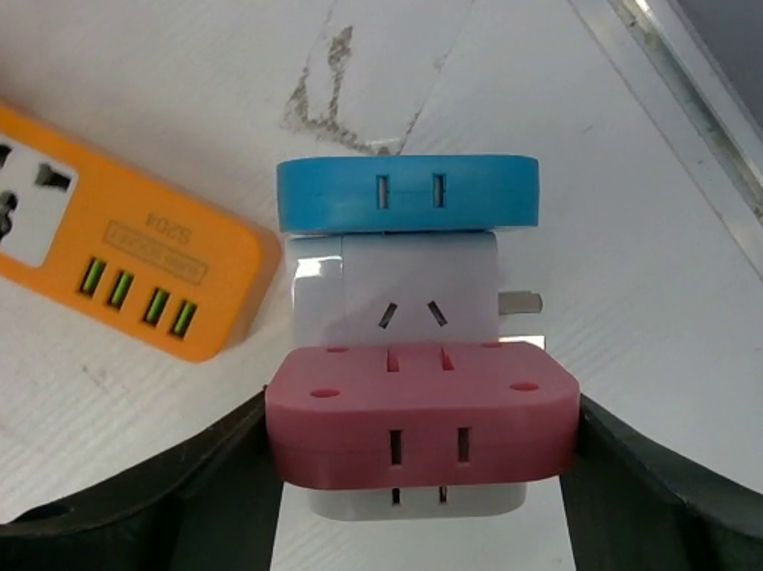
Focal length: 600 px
**If you measured the pink plug with a tape, what would you get along its longest side?**
0.061 m

**Identify the one closer to the camera: the white socket block near column 6, row 196 or the pink plug.**
The pink plug

